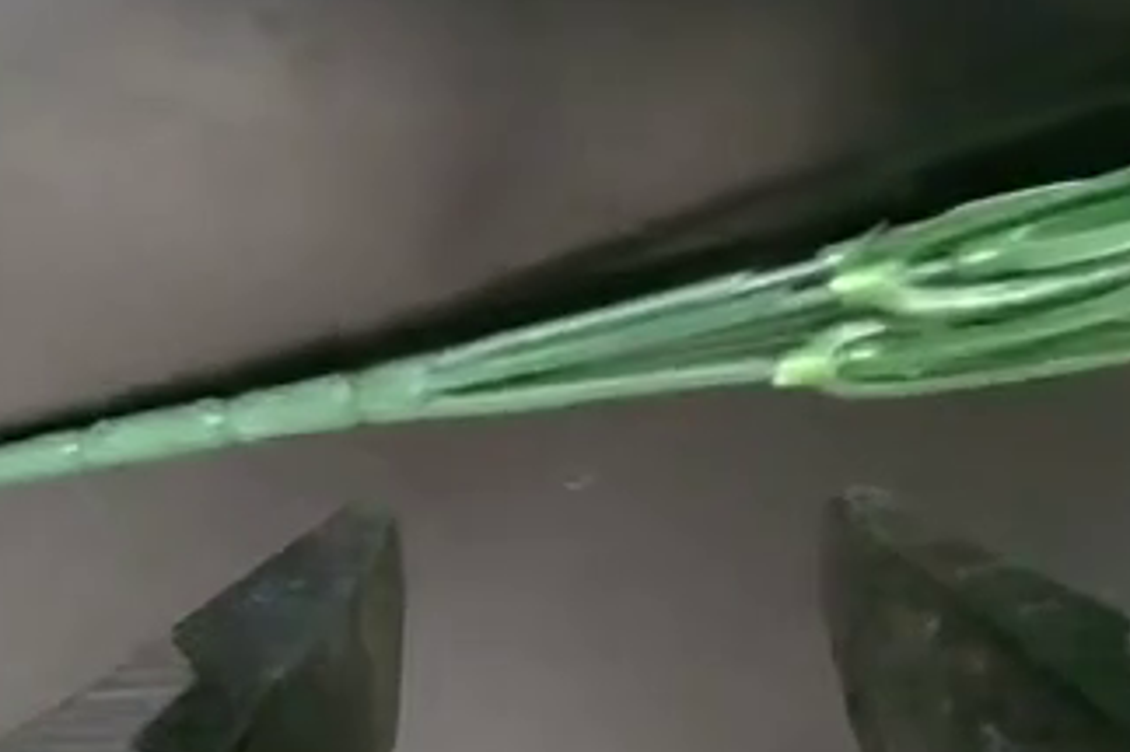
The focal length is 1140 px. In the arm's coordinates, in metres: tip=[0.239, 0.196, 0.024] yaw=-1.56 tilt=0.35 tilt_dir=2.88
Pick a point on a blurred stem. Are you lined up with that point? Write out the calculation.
Blurred stem: pixel (802, 365)
Where the gripper would land: (643, 370)
Error right in the picture ~ 0.016 m
Error up in the picture ~ 0.004 m
Picture right, in the arm's axes = (cos(yaw), sin(yaw)) = (cos(-1.56), sin(-1.56)) = (0.011, -1.000)
Picture up, in the arm's axes = (-sin(yaw), cos(yaw)) = (1.000, 0.011)
Move = error right * picture right + error up * picture up = 0.016 * (0.011, -1.000) + 0.004 * (1.000, 0.011) = (0.004, -0.016) m
Goal = tip + move = (0.239, 0.196) + (0.004, -0.016) = (0.243, 0.180) m
Length of the move = sqrt(0.004**2 + (-0.016)**2) = 0.016 m
Lined up (within 0.02 m)? 0.016 < 0.02, so yes
